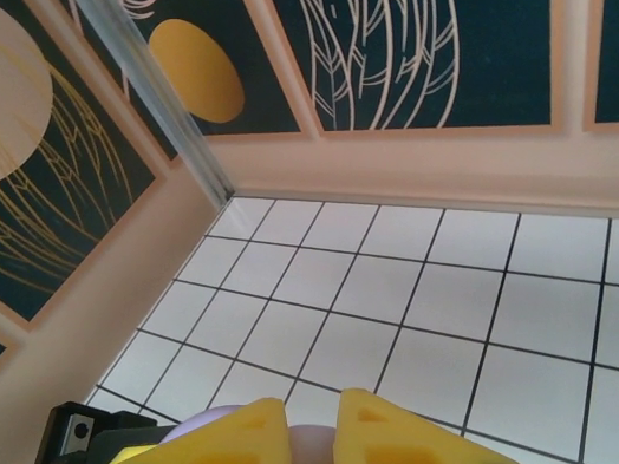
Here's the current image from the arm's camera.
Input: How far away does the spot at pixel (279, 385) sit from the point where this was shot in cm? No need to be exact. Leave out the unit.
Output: 56
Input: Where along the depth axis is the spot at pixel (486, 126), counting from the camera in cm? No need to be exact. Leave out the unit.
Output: 58
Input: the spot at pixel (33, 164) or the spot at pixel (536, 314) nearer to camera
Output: spot at pixel (536, 314)
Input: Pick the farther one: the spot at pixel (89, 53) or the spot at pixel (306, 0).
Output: spot at pixel (89, 53)
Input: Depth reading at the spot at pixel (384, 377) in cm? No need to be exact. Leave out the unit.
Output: 52
